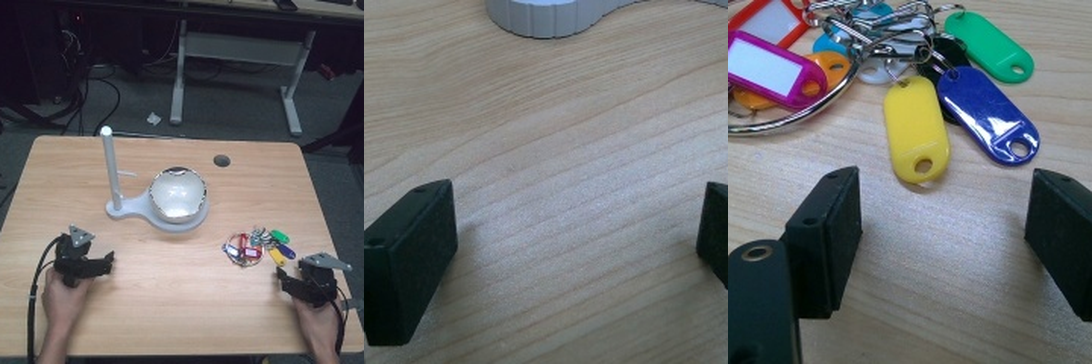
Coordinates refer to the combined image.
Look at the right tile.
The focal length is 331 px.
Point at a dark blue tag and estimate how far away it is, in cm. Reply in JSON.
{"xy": [986, 114], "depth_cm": 12.5}
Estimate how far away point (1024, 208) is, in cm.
11.5
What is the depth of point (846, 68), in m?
0.14
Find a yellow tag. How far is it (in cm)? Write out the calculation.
Location: (916, 129)
Endpoints: (887, 137), (943, 122)
Size in pixels = √((943 - 887)² + (137 - 122)²) = 58 px
Actual size ≈ 2.1 cm
Distance = focal length × actual size / size in pixels = 331 × 2.1 / 58 = 12.0 cm
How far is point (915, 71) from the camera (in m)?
0.14
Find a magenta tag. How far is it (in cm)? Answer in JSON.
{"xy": [763, 67], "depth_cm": 12.8}
